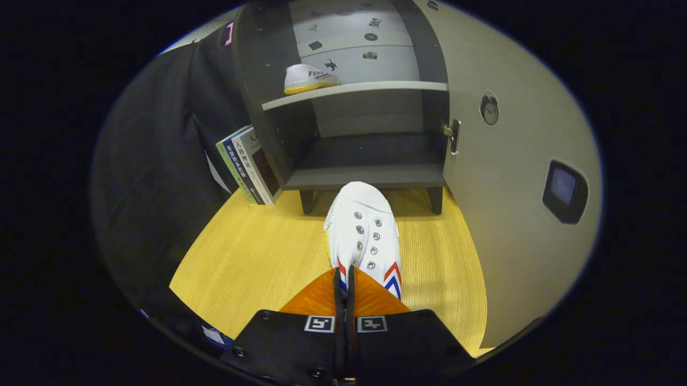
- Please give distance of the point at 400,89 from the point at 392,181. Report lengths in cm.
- About 35.8 centimetres, straight-line.
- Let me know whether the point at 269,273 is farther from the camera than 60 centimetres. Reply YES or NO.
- NO.
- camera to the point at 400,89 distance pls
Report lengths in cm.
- Somewhere near 43.0 centimetres.
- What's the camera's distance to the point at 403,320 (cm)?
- Depth: 5.7 centimetres.
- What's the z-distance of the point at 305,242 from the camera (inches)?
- The depth is 15.1 inches.
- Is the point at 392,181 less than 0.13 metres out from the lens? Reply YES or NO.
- NO.
